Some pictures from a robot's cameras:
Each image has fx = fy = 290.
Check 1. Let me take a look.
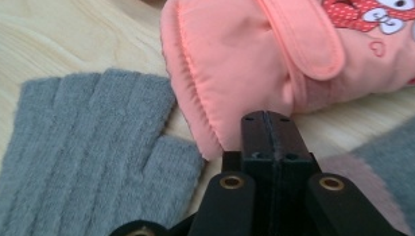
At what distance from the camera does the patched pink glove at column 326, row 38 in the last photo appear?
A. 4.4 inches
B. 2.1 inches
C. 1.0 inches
A. 4.4 inches
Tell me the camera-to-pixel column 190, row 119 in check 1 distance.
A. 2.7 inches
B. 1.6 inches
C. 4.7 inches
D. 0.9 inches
C. 4.7 inches
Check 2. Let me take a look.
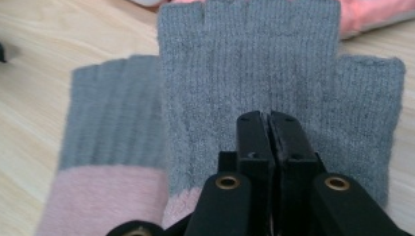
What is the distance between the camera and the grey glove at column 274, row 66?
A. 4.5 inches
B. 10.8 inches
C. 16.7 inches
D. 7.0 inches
A. 4.5 inches
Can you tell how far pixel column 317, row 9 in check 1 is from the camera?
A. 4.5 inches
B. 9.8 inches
A. 4.5 inches
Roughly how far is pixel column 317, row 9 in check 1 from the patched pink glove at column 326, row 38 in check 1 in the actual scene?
0.6 inches.
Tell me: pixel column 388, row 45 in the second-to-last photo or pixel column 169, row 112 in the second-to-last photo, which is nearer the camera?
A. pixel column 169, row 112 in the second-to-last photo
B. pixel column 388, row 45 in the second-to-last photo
B. pixel column 388, row 45 in the second-to-last photo
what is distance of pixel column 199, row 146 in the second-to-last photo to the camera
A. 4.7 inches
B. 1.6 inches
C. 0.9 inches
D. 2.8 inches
A. 4.7 inches
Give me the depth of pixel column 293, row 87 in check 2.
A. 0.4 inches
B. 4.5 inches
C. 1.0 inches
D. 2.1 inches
B. 4.5 inches
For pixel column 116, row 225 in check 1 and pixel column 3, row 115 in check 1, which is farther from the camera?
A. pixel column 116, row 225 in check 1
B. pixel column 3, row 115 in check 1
B. pixel column 3, row 115 in check 1
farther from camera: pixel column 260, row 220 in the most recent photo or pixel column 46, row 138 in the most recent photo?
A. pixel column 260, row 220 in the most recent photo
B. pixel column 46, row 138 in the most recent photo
B. pixel column 46, row 138 in the most recent photo
